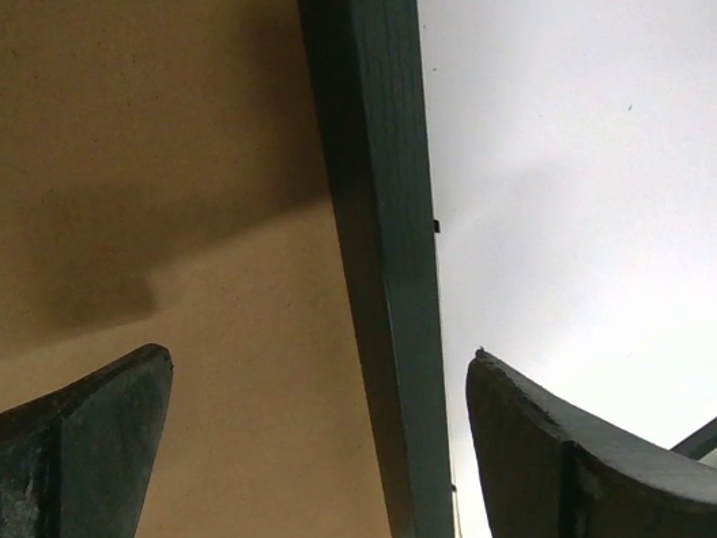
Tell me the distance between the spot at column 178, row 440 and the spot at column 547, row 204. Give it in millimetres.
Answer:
155
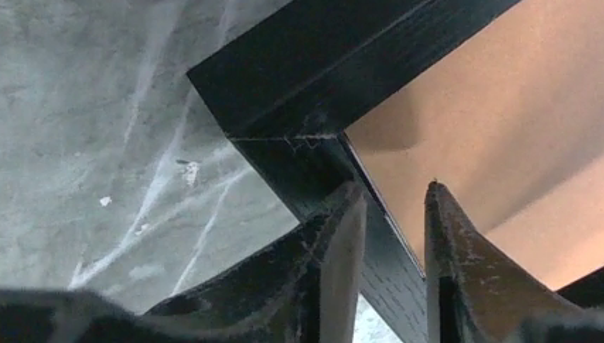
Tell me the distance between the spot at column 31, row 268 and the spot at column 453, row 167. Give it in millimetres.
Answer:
120
